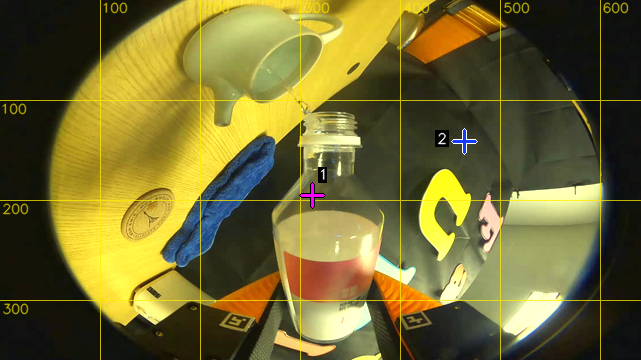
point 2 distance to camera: 584mm
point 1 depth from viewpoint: 83mm
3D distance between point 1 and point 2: 807mm
